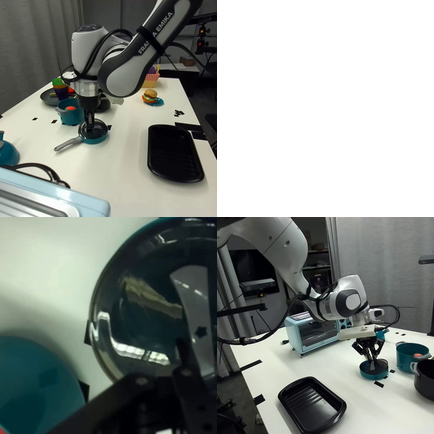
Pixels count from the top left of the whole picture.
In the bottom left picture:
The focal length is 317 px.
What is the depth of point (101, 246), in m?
0.195
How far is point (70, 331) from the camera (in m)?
0.223
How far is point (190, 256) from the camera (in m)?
0.162
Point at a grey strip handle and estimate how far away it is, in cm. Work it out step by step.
Location: (196, 301)
Edge pixels: (186, 266), (214, 355)
Span in the image = √((214 − 186)² + (355 − 266)²) = 93 px
Physical span ≈ 4.8 cm
Distance = focal length × physical span / span in the image = 317 × 4.8 / 93 = 16.4 cm
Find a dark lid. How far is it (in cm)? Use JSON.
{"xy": [152, 331], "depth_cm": 17.7}
